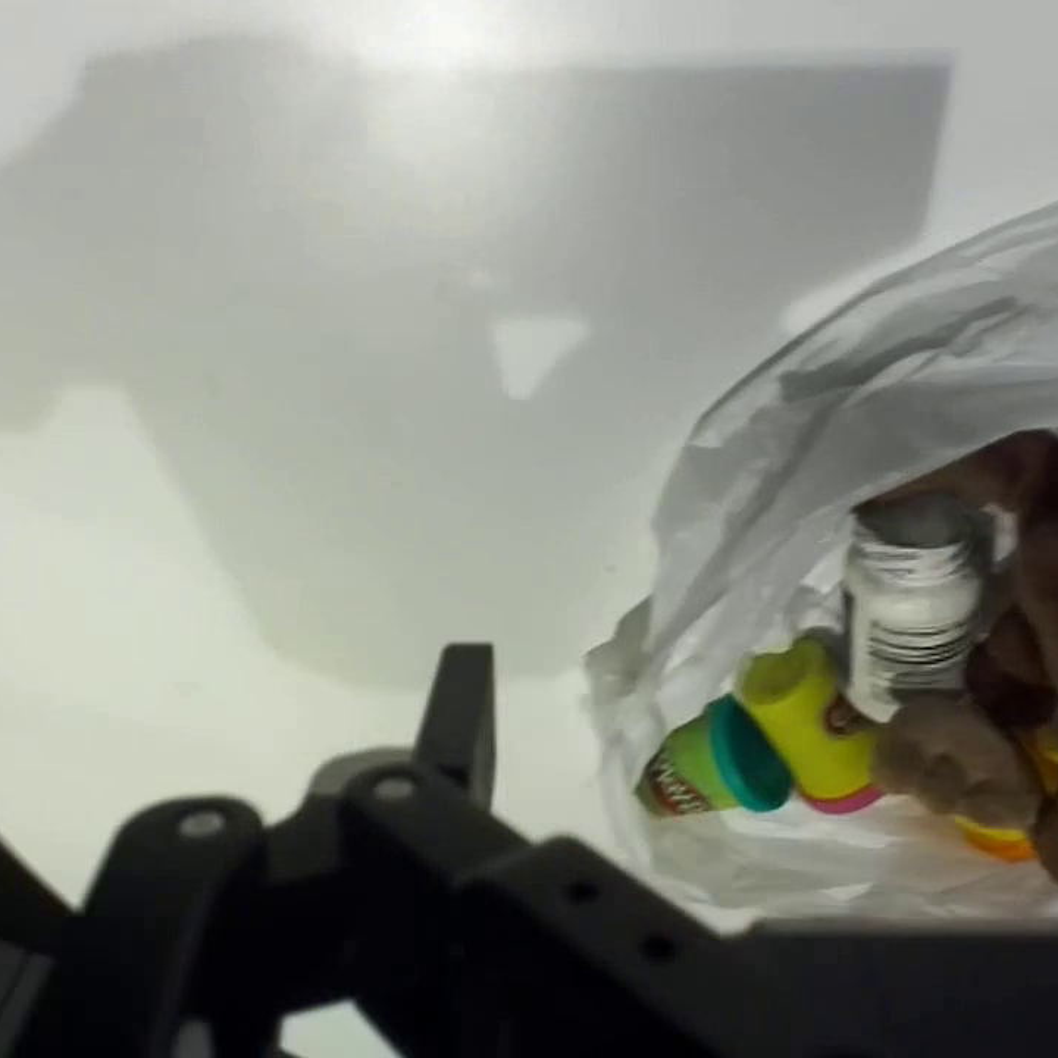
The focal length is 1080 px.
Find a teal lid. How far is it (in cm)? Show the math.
Pixel: (758, 781)
Endpoints: (710, 706), (777, 807)
Span in pixels = sqrt((777 - 710)**2 + (807 - 706)**2) = 121 px
Real span ~ 4.8 cm
Distance from the camera = focal length * real span / span in pixels = 1080 * 4.8 / 121 = 42.8 cm
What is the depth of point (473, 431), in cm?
39.1
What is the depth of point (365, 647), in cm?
47.1
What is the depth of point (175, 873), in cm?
10.0
